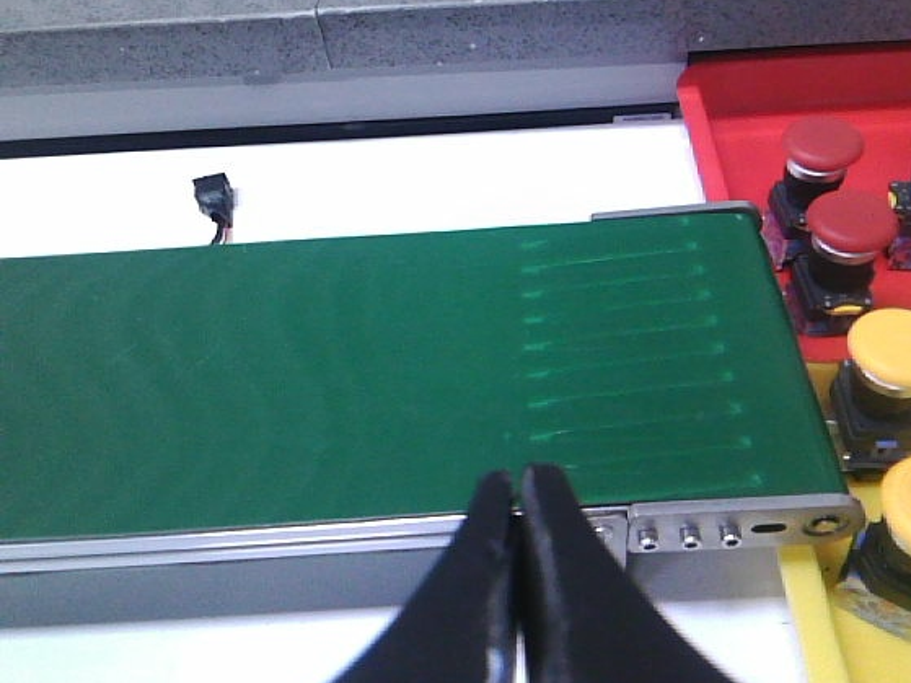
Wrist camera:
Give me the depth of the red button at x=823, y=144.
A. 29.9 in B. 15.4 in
B
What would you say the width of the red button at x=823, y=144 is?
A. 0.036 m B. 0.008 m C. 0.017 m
A
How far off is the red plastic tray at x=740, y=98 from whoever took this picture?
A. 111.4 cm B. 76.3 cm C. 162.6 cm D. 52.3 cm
D
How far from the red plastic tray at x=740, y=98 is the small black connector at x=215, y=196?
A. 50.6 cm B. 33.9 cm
B
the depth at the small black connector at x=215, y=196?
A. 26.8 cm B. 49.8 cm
B
